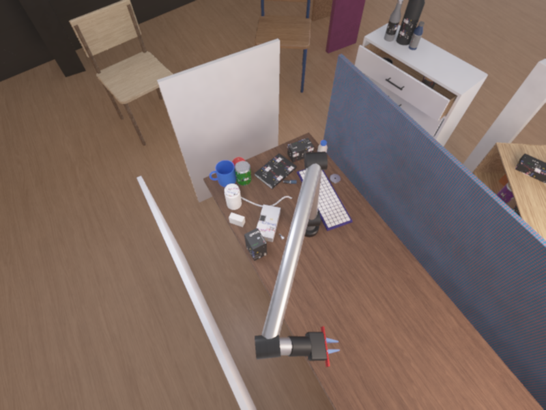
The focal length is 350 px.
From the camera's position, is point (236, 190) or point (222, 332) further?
point (222, 332)

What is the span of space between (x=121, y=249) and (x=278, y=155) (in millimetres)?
1275

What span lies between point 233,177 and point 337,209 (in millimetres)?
525

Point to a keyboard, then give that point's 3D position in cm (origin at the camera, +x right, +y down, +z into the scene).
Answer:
[329, 204], at (27.1, -0.2, 164.9)

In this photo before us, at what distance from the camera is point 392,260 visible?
1.52 meters

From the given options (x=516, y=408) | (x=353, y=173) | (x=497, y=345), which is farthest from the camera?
(x=353, y=173)

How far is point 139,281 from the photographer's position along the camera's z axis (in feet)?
7.19

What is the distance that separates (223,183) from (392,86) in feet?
3.92

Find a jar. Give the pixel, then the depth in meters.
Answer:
(233,197), 1.562 meters

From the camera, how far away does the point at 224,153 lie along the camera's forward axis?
2233 mm

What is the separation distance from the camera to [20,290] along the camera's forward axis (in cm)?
216.0

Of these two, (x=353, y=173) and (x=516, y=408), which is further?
(x=353, y=173)

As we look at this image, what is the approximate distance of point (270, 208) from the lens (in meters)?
1.61

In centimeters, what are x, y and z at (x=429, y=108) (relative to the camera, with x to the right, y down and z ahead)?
(88.8, -54.4, 196.4)

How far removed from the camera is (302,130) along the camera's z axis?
113.22 inches

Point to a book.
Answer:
(275,171)

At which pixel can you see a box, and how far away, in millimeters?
(237, 219), 1570 millimeters

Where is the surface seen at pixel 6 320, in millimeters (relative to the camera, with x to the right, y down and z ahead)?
(-1589, 686, 2066)

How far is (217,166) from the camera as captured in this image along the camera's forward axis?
168.2 cm

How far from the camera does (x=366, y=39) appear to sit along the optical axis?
83.38 inches

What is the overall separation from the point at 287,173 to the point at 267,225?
12.75 inches
